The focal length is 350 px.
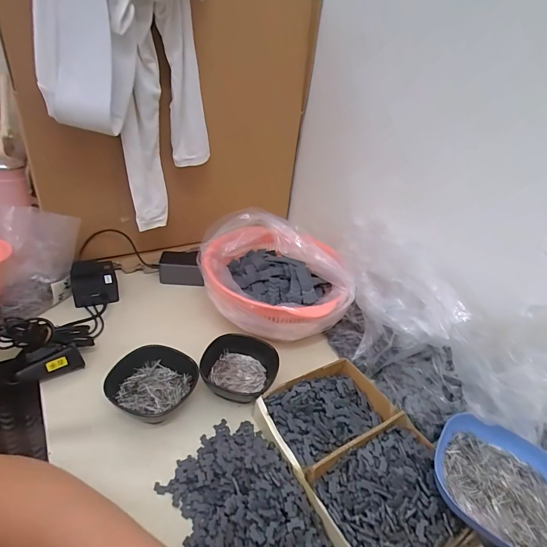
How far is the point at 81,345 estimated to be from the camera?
0.521 m

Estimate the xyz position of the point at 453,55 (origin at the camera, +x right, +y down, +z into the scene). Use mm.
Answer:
(323, -391, 624)

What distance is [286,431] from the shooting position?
0.440m

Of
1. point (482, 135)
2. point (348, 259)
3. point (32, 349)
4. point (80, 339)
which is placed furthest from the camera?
point (482, 135)

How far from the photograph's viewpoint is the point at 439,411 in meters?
0.468

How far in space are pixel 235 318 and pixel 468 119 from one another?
61.6cm

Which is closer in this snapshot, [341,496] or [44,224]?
[341,496]

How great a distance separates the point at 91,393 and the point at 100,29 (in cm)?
49.0

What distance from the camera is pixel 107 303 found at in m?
0.617

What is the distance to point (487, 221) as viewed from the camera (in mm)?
770

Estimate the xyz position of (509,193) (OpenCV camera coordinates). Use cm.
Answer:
(50.0, -17.0, 73.7)

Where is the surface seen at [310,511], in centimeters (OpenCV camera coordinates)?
(3.9, 25.5, 37.2)

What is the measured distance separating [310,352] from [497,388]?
0.896 ft

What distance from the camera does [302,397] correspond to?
0.478 metres

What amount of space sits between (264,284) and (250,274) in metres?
0.036

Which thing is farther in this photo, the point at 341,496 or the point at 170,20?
the point at 170,20

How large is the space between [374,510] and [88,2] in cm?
66.9

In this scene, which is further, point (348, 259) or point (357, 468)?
point (348, 259)

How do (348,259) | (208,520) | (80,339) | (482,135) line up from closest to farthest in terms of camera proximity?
1. (208,520)
2. (80,339)
3. (348,259)
4. (482,135)

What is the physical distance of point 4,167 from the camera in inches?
22.80

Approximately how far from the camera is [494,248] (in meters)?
0.762

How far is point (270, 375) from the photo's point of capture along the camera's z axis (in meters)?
0.514

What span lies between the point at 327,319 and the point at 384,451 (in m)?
0.196
